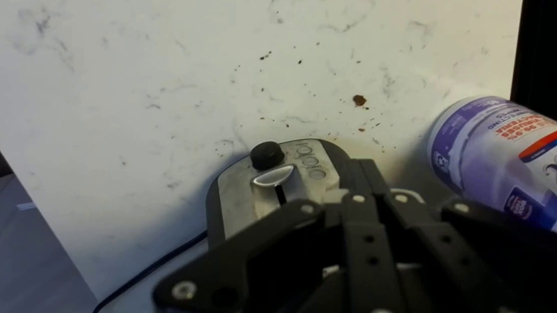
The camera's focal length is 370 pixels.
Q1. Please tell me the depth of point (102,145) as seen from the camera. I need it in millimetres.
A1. roughly 327 millimetres

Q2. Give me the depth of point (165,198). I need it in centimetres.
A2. roughly 36.3 centimetres

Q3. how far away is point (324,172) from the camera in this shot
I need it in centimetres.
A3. roughly 29.0 centimetres

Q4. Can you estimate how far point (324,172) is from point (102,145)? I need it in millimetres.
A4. roughly 194 millimetres

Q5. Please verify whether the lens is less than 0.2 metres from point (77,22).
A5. no

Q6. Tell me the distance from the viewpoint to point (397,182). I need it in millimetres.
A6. roughly 412 millimetres

